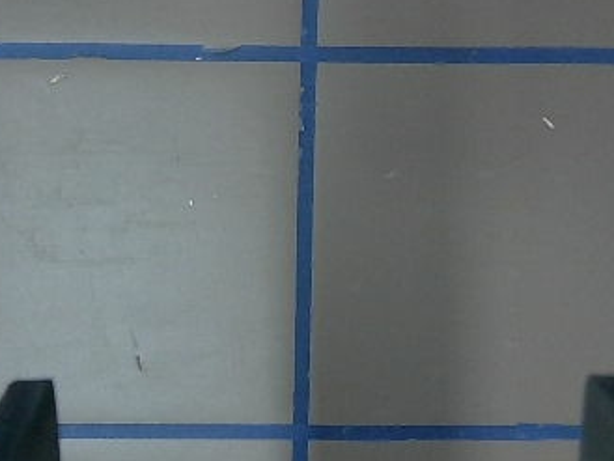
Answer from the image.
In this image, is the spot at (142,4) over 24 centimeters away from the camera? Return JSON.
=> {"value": true}
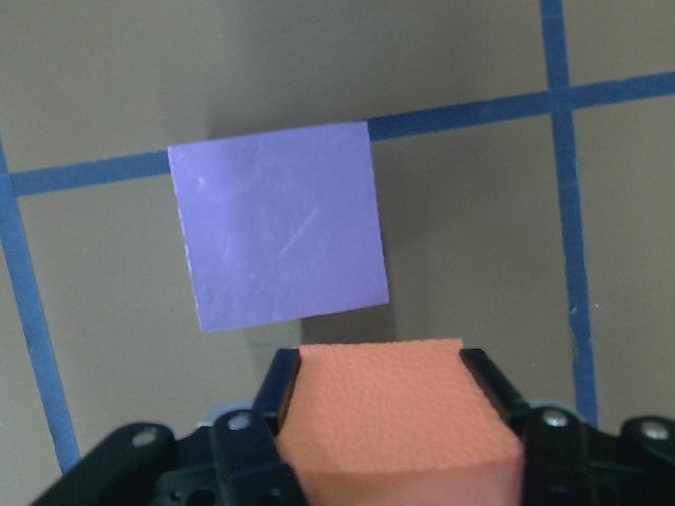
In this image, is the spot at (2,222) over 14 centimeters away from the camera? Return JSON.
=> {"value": true}
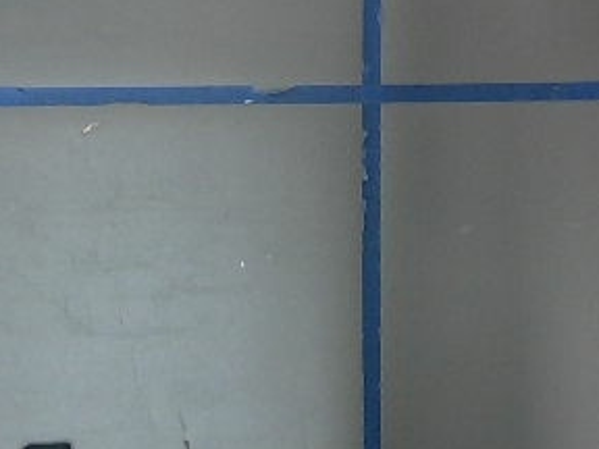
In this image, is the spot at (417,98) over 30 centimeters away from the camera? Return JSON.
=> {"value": true}
